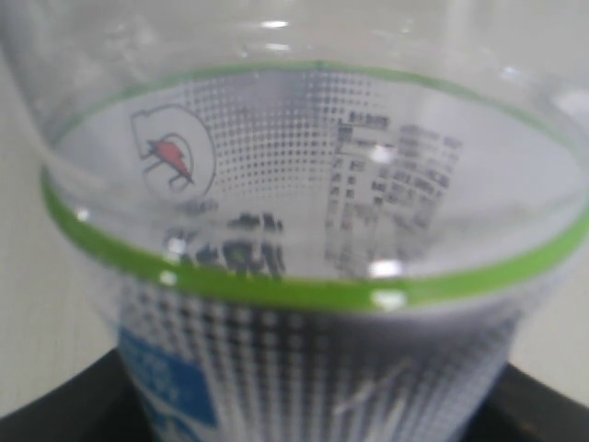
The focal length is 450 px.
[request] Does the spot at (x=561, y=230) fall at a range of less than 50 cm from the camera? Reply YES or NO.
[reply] YES.
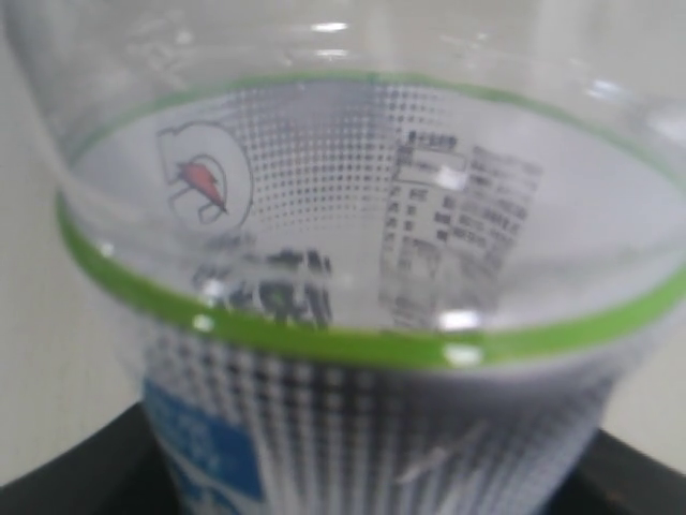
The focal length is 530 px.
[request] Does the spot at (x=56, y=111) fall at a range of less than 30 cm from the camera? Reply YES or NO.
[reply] YES.
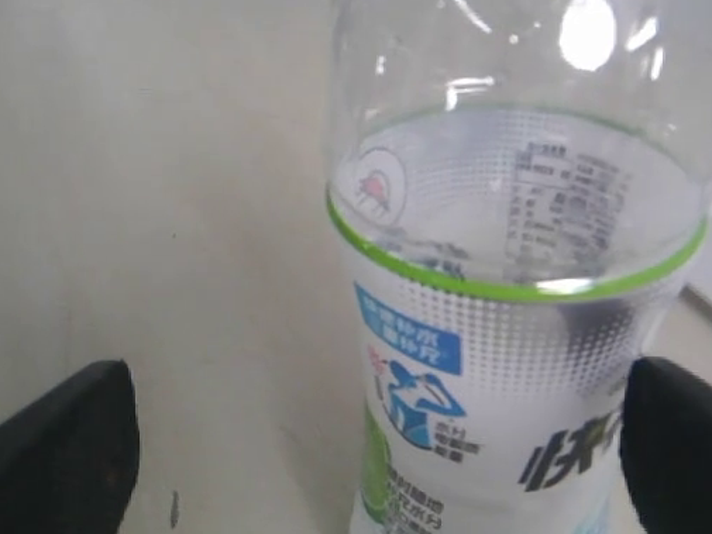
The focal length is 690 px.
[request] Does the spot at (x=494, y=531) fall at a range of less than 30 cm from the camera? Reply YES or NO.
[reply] YES.
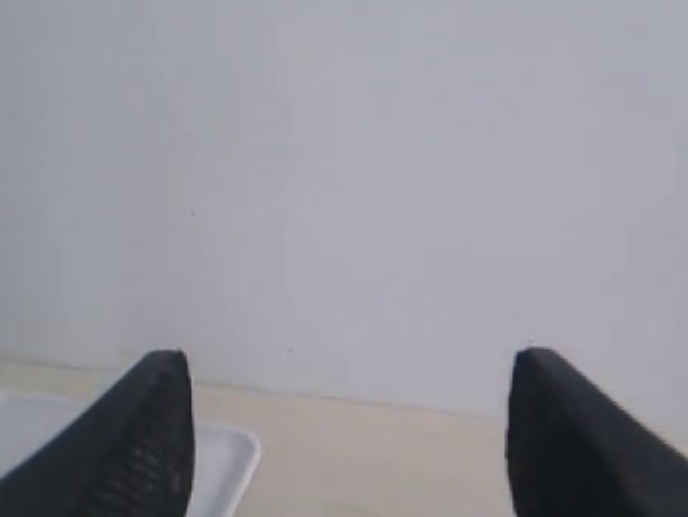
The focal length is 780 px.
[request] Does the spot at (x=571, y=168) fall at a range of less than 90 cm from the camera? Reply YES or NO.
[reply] YES.
